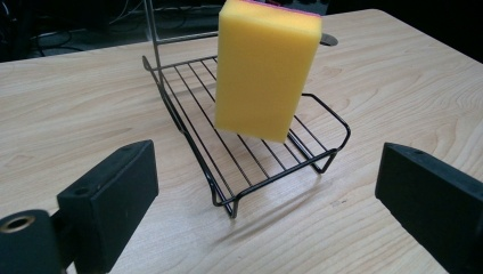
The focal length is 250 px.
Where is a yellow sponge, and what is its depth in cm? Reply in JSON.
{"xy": [270, 35], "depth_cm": 16.5}
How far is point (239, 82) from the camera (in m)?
0.194
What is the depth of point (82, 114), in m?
0.277
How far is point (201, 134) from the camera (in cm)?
27.9
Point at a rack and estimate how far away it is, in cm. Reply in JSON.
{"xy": [244, 162], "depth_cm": 26.1}
